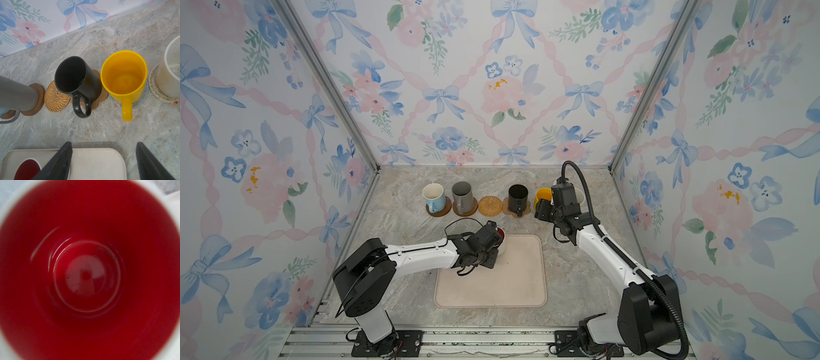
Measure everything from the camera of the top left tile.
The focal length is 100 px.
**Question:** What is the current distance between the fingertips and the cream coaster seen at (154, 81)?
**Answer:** 21.1cm

